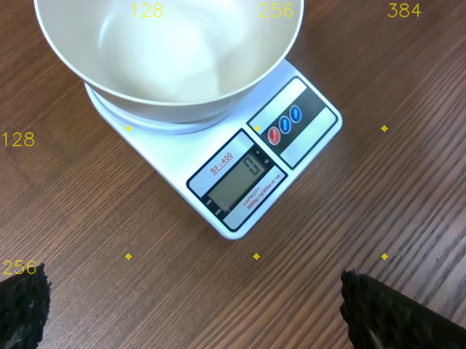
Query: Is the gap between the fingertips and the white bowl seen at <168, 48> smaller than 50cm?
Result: Yep
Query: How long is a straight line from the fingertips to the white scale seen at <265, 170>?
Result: About 17.7cm.
